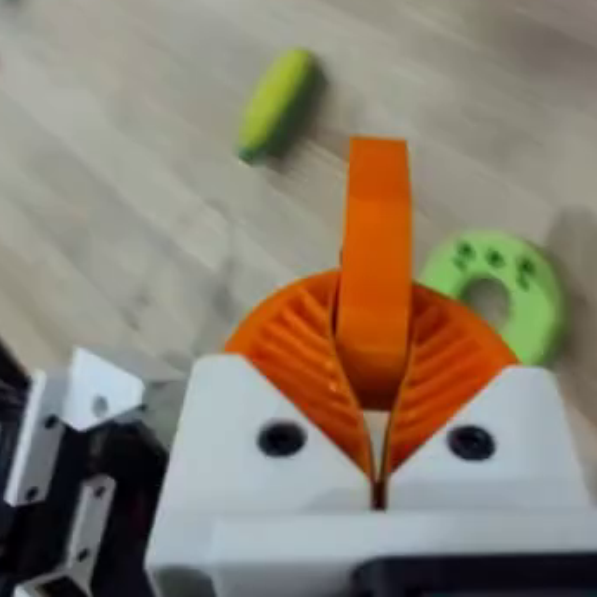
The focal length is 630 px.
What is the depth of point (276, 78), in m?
0.465
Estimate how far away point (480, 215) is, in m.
0.405
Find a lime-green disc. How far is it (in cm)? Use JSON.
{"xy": [499, 286], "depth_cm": 39.3}
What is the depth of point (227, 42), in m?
0.534
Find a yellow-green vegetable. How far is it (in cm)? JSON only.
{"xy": [276, 101], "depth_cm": 46.1}
